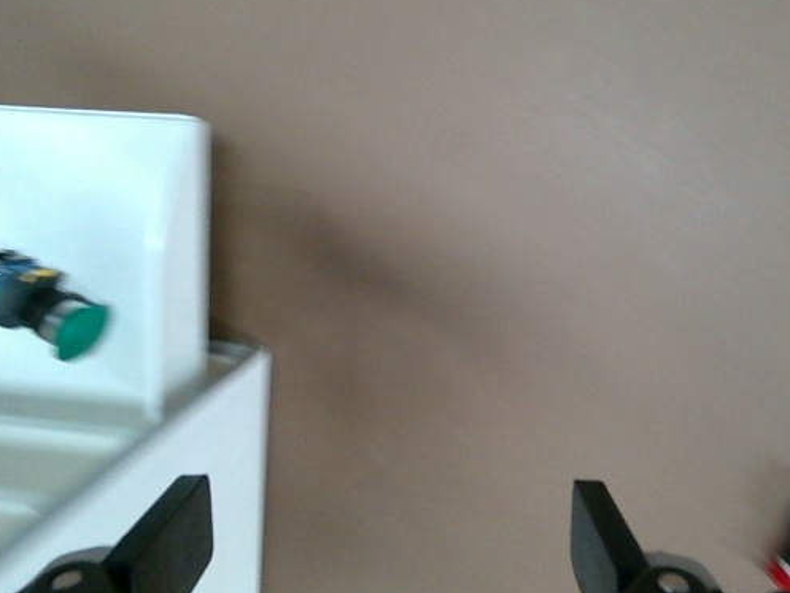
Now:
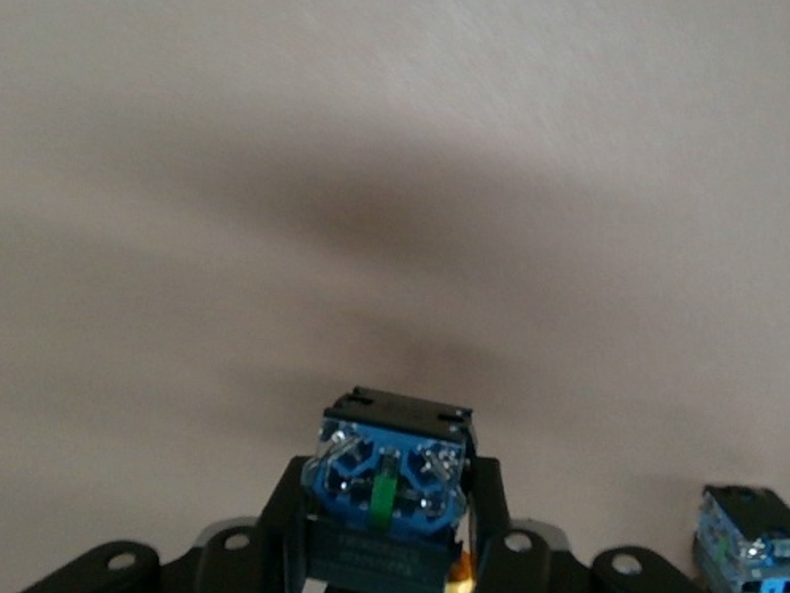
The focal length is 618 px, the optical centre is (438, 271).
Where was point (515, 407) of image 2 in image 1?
[709, 380]
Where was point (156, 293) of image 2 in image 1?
[535, 260]
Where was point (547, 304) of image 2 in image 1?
[747, 326]
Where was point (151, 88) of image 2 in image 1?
[579, 154]
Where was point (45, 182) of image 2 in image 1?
[501, 185]
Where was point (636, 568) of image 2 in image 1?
on the gripper
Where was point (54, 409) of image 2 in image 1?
[449, 309]
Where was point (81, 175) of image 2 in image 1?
[522, 187]
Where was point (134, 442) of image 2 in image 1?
[485, 340]
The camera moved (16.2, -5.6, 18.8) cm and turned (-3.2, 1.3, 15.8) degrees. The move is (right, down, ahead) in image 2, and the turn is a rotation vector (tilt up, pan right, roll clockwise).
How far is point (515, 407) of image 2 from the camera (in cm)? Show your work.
In image 1: (709, 380)
Lens distortion: small
Without the rotation = (709, 380) rotated by (3.2, -1.3, -15.8) degrees = (706, 270)
Parallax in x = 706 − 515 = 191 px
Pixels from centre = 706 − 438 = 268 px
Depth = (focal length × move right − pixels from centre × move ahead) ÷ parallax = (618 × 16.2 − 268 × 18.8) ÷ 191 = (10011.6 − 5038.4) ÷ 191 = 4973.2 ÷ 191 = 26.0 cm
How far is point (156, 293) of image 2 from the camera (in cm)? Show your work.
In image 1: (535, 260)
Lens distortion: small
Without the rotation = (535, 260) rotated by (3.2, -1.3, -15.8) degrees = (510, 202)
Parallax in x = 510 − 156 = 354 px
Pixels from centre = 510 − 438 = 72 px
Depth = (focal length × move right − pixels from centre × move ahead) ÷ parallax = (618 × 16.2 − 72 × 18.8) ÷ 354 = (10011.6 − 1353.6) ÷ 354 = 8658 ÷ 354 = 24.5 cm
